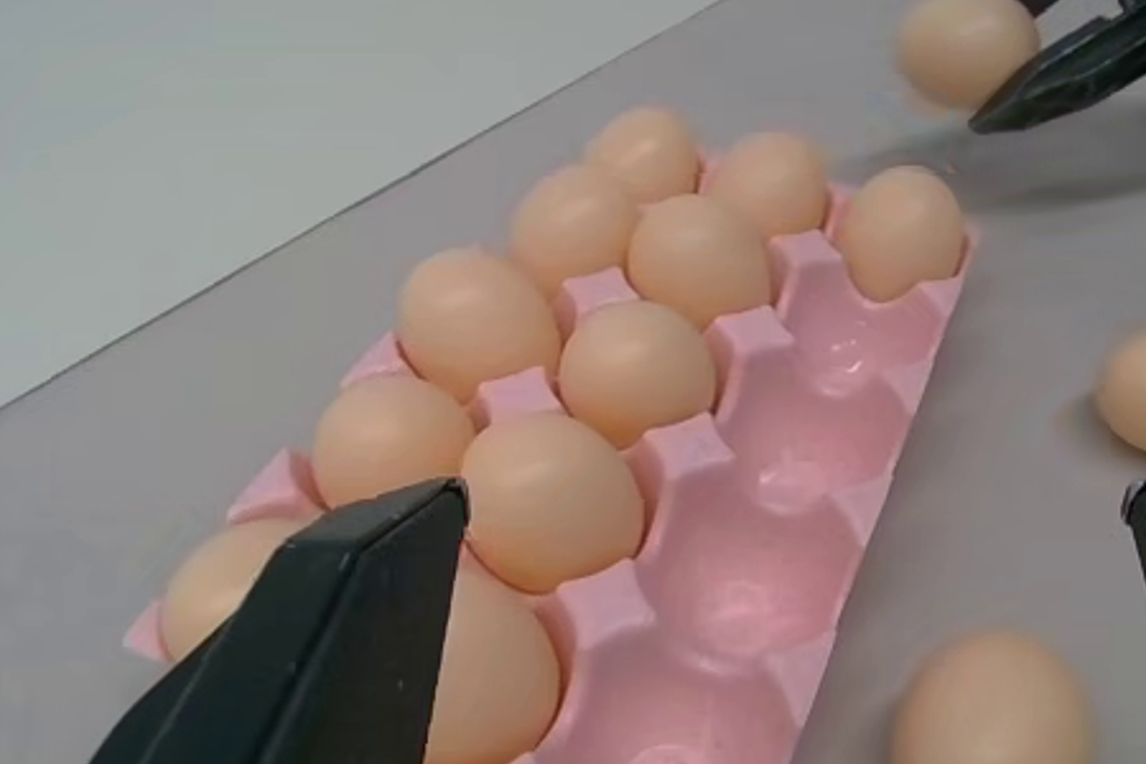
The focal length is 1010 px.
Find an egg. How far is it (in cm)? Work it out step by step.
Position in the image: (994, 724)
Opposite edges: (892, 749), (1093, 749)
Size in the image = 1093 − 892 = 201 px
Real size ≈ 3.8 cm
Depth = focal length × real size / size in the image = 1010 × 3.8 / 201 = 19.1 cm
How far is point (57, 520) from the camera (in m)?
0.257
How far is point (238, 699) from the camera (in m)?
0.064
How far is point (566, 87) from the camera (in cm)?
42.1
